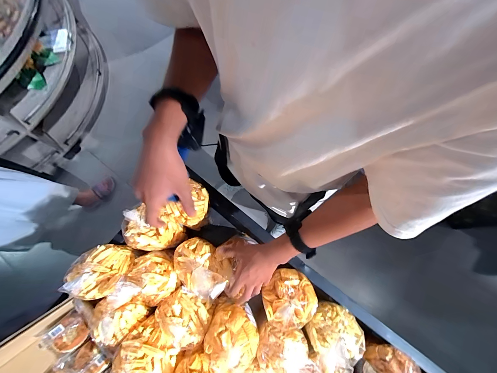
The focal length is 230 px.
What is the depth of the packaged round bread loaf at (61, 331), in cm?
57.9
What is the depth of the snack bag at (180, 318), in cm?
55.8
